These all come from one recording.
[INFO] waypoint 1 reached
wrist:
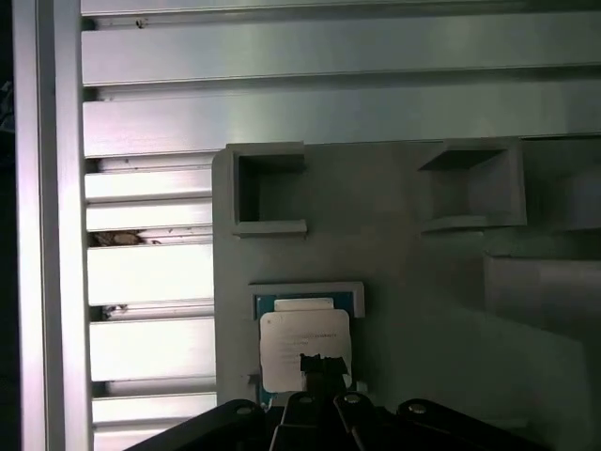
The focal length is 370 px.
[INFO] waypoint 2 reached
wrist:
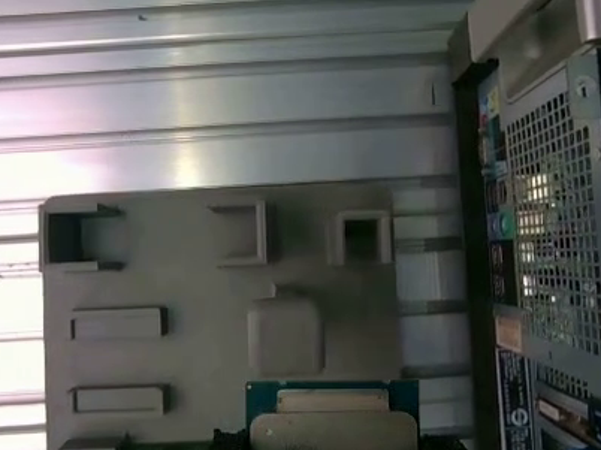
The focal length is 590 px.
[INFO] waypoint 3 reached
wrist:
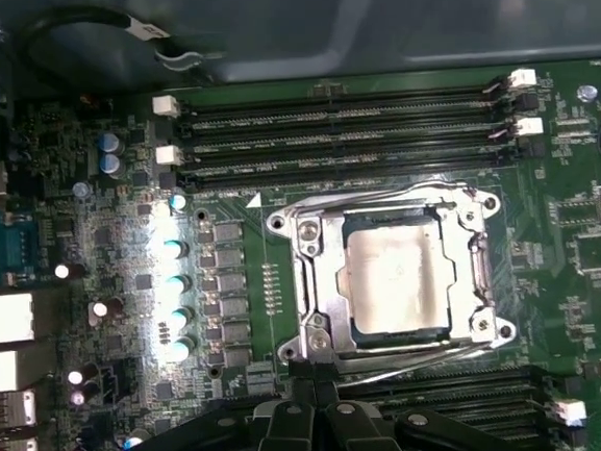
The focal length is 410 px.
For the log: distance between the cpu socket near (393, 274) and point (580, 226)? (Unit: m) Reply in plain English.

Straight line: 0.092 metres.

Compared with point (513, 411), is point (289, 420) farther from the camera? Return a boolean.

False

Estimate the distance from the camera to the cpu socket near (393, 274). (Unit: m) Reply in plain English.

Maybe 0.174 metres.

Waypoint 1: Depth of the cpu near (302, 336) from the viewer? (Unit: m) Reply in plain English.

It's 0.177 metres away.

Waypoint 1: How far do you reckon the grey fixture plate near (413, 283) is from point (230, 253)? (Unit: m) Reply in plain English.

Approximately 0.096 metres.

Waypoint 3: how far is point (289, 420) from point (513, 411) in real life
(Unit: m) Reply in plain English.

Roughly 0.123 metres in a straight line.

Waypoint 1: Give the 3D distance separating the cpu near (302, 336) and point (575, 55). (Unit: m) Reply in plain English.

0.215 metres or so.

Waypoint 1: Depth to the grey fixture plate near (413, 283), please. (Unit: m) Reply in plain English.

Looks like 0.193 metres.

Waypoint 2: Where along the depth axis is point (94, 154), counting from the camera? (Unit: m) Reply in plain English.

0.372 metres.

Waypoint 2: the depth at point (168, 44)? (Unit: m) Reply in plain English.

Maybe 0.378 metres.

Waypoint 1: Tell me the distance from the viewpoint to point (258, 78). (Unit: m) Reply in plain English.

0.203 metres, roughly.

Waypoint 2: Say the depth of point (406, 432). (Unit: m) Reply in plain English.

Maybe 0.144 metres.

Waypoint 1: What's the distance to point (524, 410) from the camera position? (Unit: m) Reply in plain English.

About 0.193 metres.

